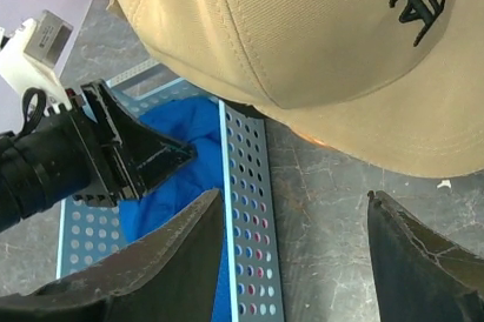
To set a cup down as far from the tan cap at (362, 5) as possible, which side of the image should it go on, right or left? left
From the camera's viewpoint, would 'go right of the tan cap at (362, 5)' be a good hint for finding the tan brim at (448, 120)? yes
